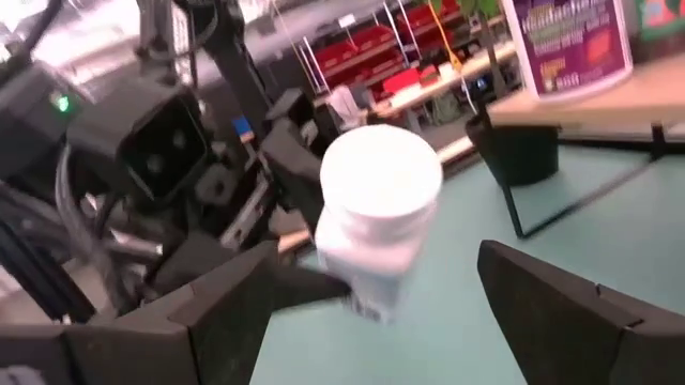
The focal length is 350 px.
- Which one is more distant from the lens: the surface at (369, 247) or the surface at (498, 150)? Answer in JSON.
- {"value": "surface at (498, 150)"}
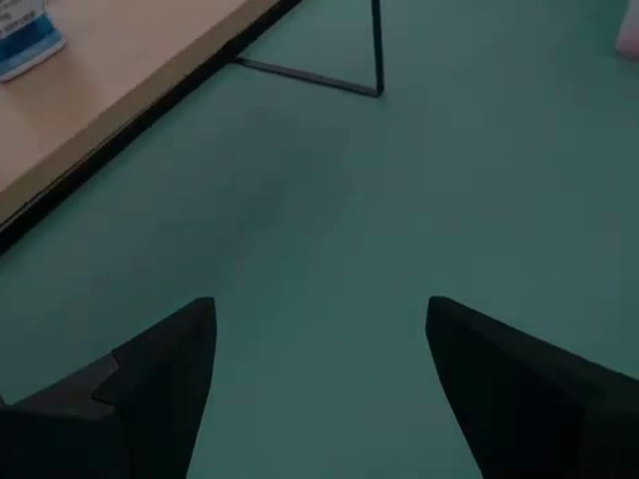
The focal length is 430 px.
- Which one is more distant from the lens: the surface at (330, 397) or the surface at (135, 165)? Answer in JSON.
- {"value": "surface at (135, 165)"}
